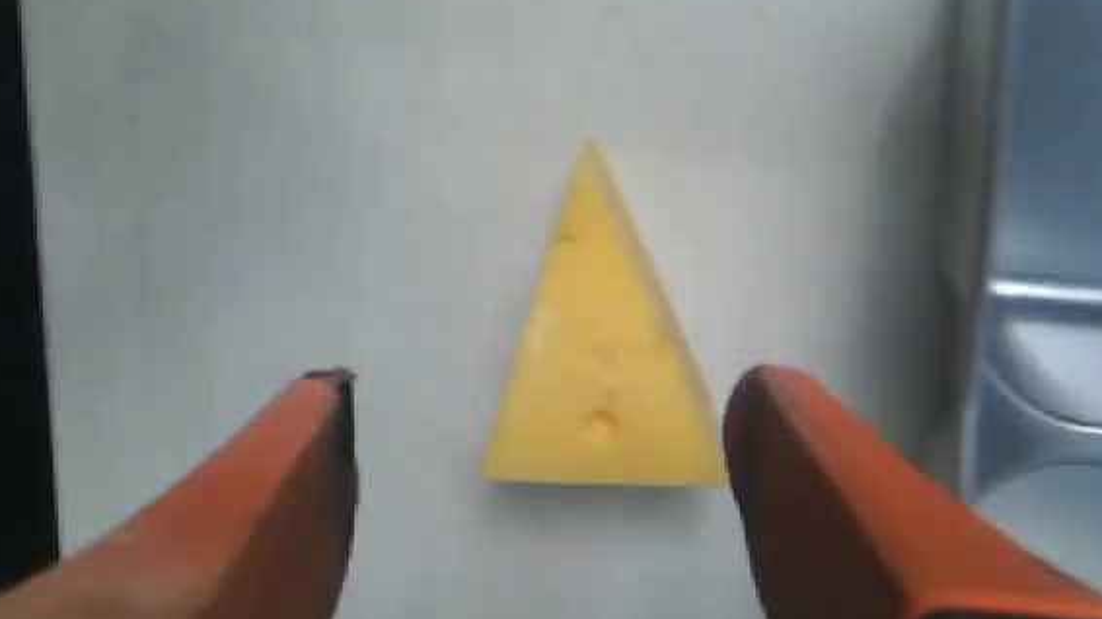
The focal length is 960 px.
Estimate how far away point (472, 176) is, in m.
0.217
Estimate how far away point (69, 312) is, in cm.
23.1
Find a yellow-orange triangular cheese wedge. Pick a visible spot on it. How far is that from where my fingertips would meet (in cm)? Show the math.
Where the fingertips would meet: pixel (553, 437), depth ~ 12.0 cm
Yellow-orange triangular cheese wedge: pixel (592, 363), depth ~ 19.4 cm
Forward = object depth - fingertip depth = 19.4 - 12.0 = 7.4 cm
Right of the fingertips ~ 0.8 cm
Down from the fingertips ~ 0.5 cm
Distance = sqrt(forward**2 + right**2 + down**2) = sqrt(7.4**2 + 0.8**2 + 0.5**2) = 7.5 cm
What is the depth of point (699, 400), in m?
0.202
